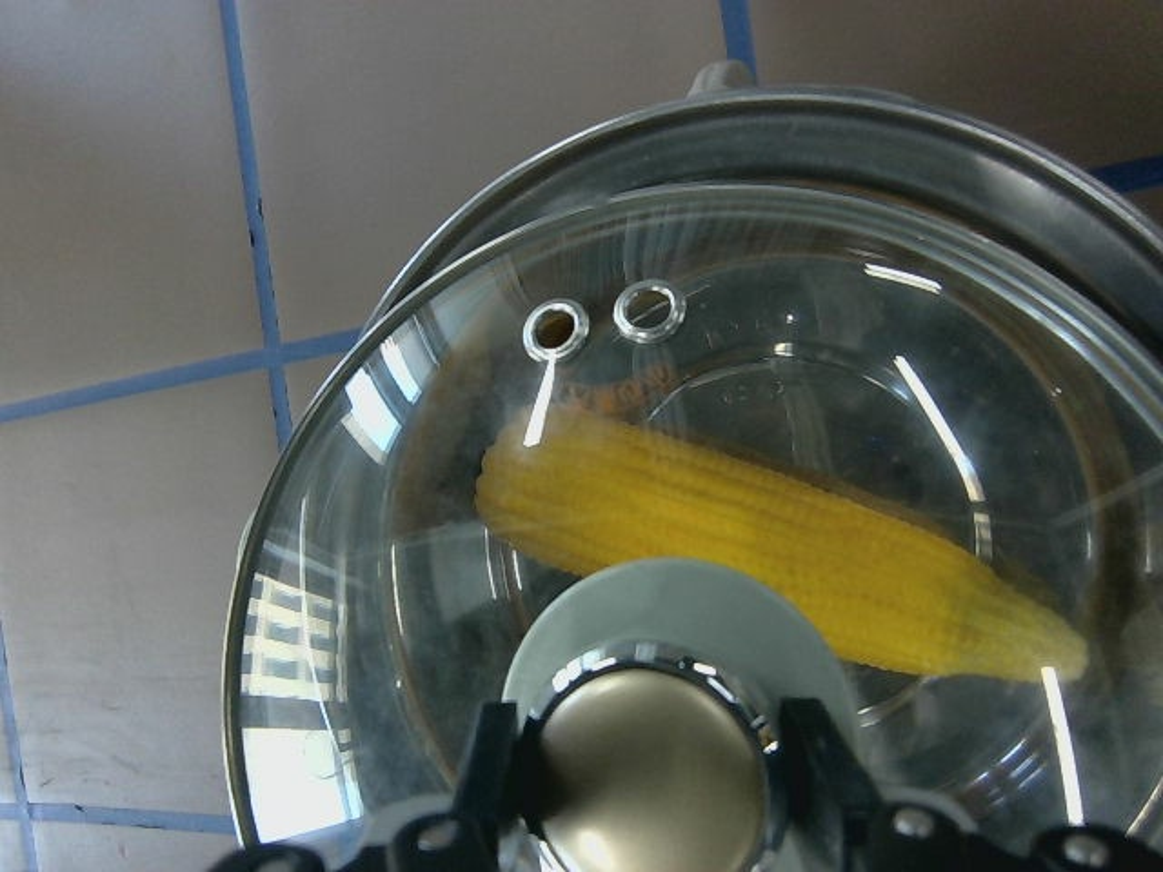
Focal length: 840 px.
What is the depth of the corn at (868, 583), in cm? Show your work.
True span ≈ 16.4 cm
Edges: (483, 460), (1085, 652)
Apparent span = √((1085 − 483)² + (652 − 460)²) = 632 px
Depth = focal length × true span ÷ apparent span = 840 × 16.4 ÷ 632 = 21.8 cm
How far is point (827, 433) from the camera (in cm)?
23.6
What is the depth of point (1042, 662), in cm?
21.1
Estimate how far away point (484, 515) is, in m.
0.25
